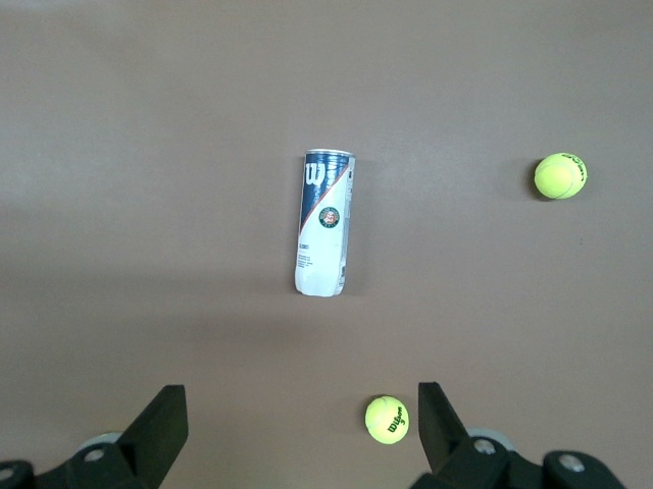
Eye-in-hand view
Question: Estimate how far the tennis ball at column 561, row 173 lies from the can at column 320, row 267 in the physical scene. No need to be exact. Tell me briefly.
Answer: Roughly 364 millimeters.

Question: What's the overall length of the can at column 320, row 267? No need to be exact. Tell me briefly.
Answer: Estimated 209 millimeters.

Question: i wonder if the can at column 320, row 267 is wider than 50 millimeters
Reply YES or NO.
Answer: YES

